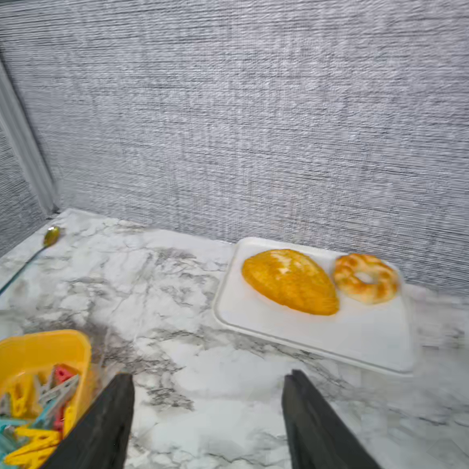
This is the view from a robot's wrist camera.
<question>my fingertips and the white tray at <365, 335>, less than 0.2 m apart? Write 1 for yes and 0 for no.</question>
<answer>0</answer>
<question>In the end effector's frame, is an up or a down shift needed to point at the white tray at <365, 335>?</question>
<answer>down</answer>
